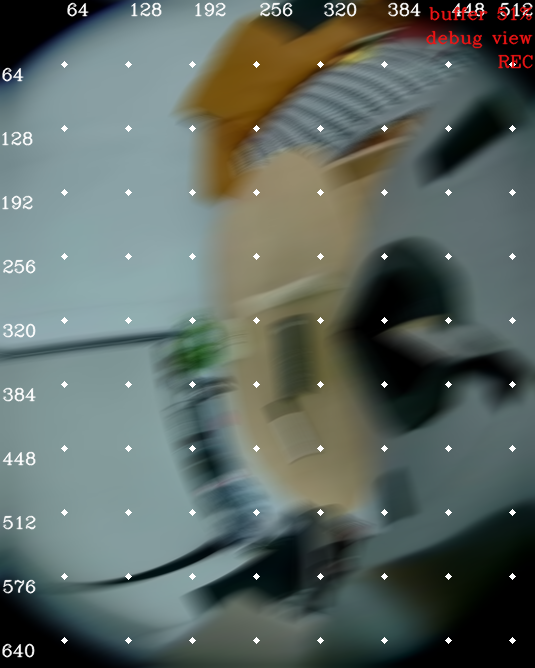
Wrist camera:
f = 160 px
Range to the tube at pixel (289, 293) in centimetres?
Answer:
28.5 centimeters
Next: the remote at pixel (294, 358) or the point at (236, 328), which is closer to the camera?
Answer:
the remote at pixel (294, 358)
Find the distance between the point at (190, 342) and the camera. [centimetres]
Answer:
36.2 centimeters
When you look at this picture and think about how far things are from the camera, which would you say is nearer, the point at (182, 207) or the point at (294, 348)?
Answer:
the point at (294, 348)
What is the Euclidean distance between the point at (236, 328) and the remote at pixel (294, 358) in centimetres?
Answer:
23.0 centimeters
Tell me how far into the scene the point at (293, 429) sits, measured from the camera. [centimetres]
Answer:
30.8 centimeters
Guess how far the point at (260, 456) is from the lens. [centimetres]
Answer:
44.5 centimeters
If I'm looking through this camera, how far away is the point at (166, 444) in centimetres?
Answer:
62.4 centimeters
